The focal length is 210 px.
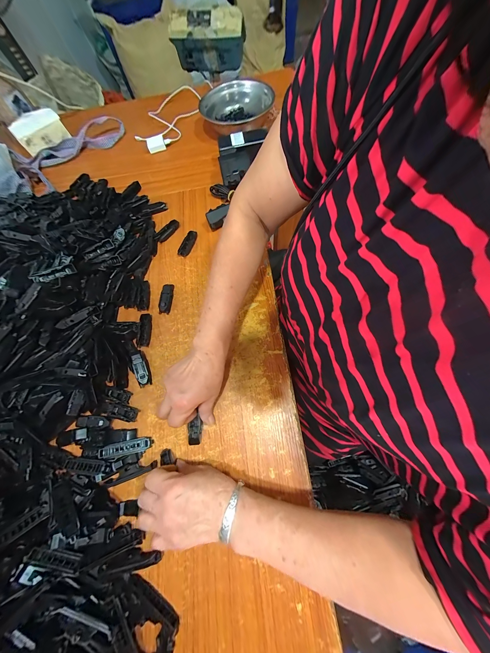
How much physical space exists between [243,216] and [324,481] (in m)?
0.67

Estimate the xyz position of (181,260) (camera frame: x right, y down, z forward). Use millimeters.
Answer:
(-142, -146, 476)

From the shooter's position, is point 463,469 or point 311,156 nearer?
point 463,469

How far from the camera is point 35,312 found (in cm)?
35.8

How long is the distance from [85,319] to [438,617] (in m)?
0.55

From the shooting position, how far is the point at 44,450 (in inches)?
13.96

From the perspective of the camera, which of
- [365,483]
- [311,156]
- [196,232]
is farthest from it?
[365,483]

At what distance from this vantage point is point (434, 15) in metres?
0.11

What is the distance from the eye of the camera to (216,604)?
0.28 m

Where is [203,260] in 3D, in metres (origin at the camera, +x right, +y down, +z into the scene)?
(-0.091, -0.144, 0.469)

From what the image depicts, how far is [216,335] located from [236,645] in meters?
0.38

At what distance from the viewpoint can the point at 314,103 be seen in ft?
0.55

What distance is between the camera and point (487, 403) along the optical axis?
0.13m

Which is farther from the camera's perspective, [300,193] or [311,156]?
[300,193]

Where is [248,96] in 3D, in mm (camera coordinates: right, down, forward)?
(11, -650, 601)

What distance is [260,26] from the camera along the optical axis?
4.808 feet

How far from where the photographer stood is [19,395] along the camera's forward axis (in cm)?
35.2

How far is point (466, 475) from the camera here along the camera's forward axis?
0.492ft

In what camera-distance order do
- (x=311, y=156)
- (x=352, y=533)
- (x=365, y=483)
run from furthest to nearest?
(x=365, y=483)
(x=352, y=533)
(x=311, y=156)

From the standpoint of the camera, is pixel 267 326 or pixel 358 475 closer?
pixel 267 326

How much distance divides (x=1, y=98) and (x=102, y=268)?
70.9 centimetres

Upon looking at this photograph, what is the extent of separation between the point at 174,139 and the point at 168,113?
221 mm

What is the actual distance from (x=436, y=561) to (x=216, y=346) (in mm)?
299
